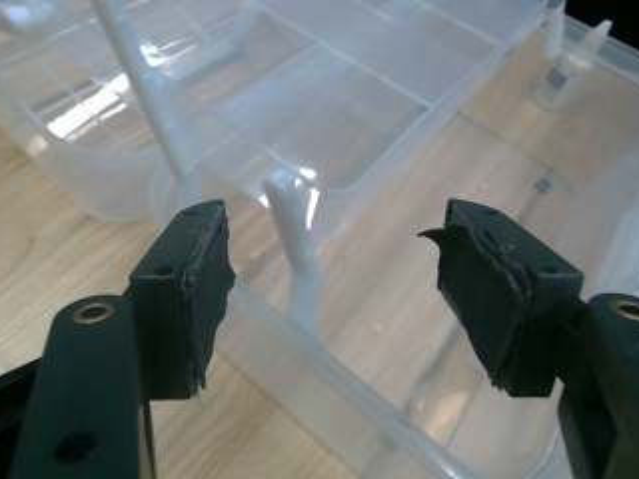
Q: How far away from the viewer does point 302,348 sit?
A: 15.0 centimeters.
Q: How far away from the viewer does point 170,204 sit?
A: 17.0 centimeters.
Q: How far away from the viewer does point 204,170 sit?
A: 16.2 centimeters.
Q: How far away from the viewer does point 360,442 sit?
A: 23.1 centimeters.
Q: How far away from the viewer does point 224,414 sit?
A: 22.6 centimeters.
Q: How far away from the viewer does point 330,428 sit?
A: 23.2 centimeters.
